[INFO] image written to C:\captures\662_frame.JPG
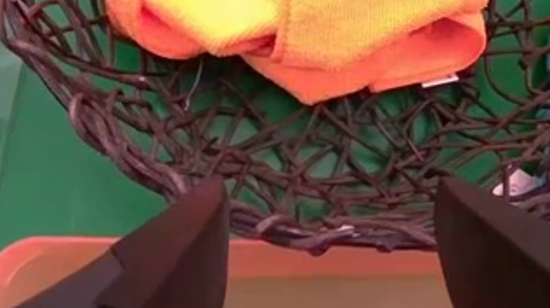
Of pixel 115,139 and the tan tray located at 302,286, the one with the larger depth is the tan tray located at 302,286.
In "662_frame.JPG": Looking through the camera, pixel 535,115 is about 31.4 centimeters away.
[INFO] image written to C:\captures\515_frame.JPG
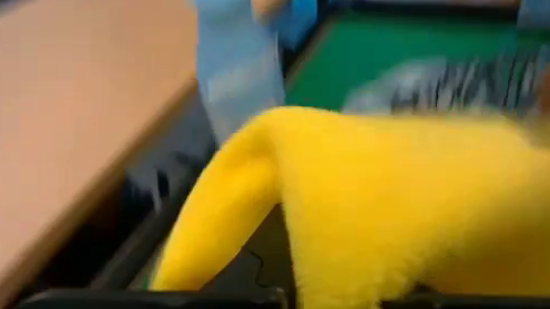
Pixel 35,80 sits 61.0 centimeters from the camera.
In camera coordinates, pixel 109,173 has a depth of 41.8 centimeters.
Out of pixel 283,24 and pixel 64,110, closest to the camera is pixel 64,110.
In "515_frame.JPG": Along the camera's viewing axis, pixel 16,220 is 37.4 centimeters out.
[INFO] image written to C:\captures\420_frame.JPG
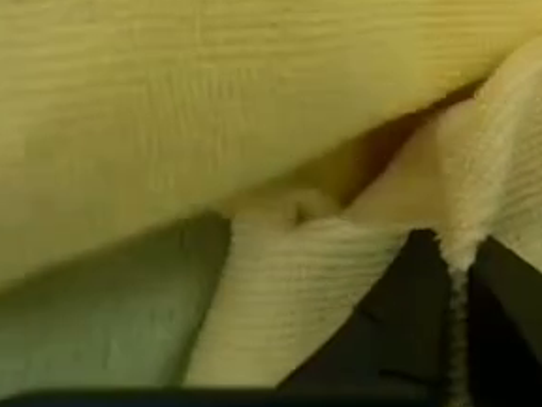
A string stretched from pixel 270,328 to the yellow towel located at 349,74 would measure 4.5 centimeters.
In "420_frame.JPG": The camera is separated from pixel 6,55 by 8.5 centimeters.
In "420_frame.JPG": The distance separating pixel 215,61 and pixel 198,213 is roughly 3.2 centimeters.
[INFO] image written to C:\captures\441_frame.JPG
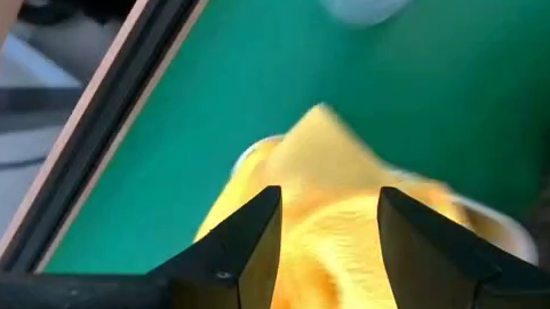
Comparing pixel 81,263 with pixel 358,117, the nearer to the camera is pixel 358,117.
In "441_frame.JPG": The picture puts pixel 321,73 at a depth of 23.3 centimeters.
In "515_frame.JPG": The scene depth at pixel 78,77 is 59.2 centimeters.
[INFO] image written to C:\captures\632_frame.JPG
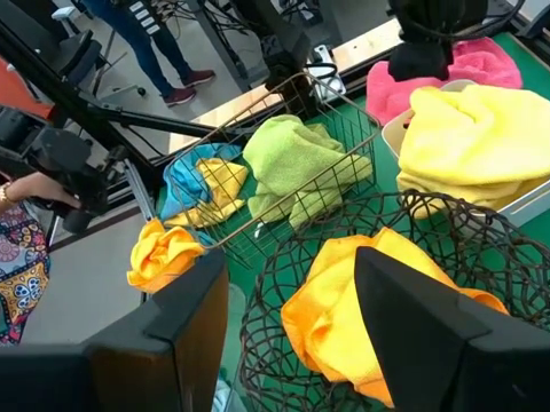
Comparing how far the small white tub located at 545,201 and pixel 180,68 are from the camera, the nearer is the small white tub located at 545,201.
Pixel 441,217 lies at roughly 47.1 centimeters from the camera.
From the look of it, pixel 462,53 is 63.0 centimeters from the camera.
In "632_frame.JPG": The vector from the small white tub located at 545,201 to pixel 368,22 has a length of 218.8 centimeters.
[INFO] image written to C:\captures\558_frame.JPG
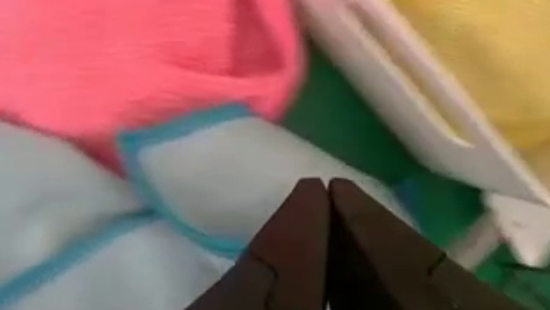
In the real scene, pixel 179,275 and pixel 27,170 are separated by 5.8 centimeters, point to point.
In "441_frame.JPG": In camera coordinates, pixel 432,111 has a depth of 22.5 centimeters.
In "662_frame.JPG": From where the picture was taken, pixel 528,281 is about 7.6 centimeters away.
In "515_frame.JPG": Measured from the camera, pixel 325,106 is 47.3 centimeters away.
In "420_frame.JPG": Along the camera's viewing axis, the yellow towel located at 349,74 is 9.9 centimeters out.
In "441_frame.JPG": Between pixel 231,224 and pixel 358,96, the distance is 17.2 centimeters.
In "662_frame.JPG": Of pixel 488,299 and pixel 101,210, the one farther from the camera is pixel 101,210.
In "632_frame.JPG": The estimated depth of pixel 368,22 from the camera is 229.5 centimeters.
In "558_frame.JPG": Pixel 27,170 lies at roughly 17.9 centimeters from the camera.
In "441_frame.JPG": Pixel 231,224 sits 7.9 centimeters from the camera.
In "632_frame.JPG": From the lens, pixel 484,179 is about 40.7 centimeters away.
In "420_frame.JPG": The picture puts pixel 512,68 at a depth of 10.3 centimeters.
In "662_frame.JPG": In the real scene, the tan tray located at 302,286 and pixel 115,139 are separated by 14.5 centimeters, point to point.
